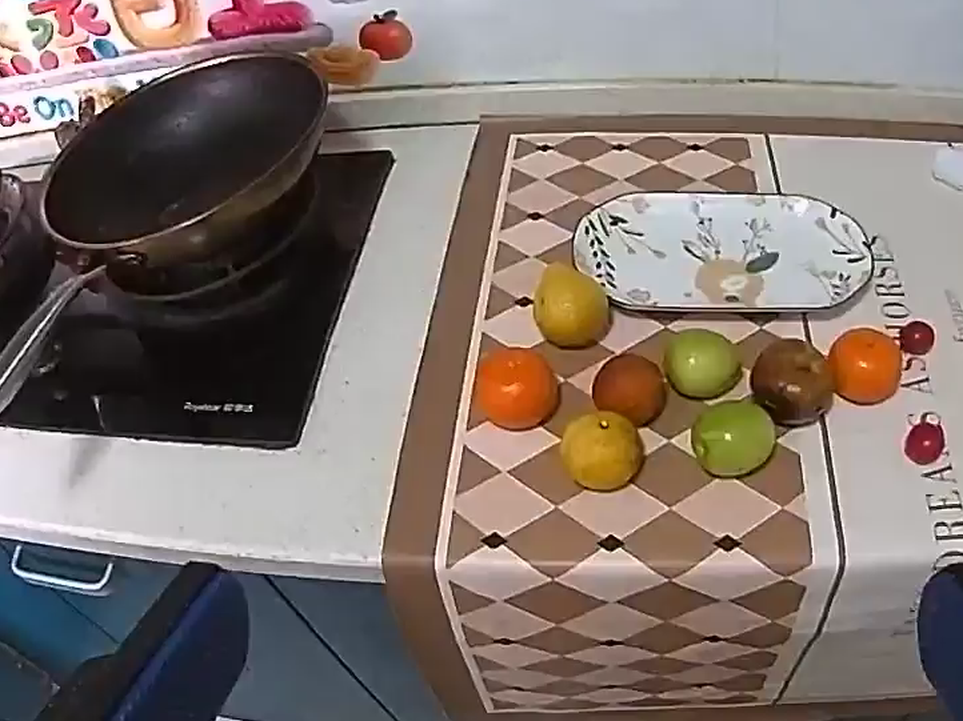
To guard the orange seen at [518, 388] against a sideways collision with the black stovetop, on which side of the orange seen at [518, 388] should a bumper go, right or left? Left
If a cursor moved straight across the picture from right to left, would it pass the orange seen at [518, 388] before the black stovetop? Yes
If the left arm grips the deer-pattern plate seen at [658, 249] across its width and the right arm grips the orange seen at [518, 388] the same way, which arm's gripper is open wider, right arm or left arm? Left arm
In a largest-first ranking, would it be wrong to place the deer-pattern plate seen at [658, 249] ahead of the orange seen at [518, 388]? No
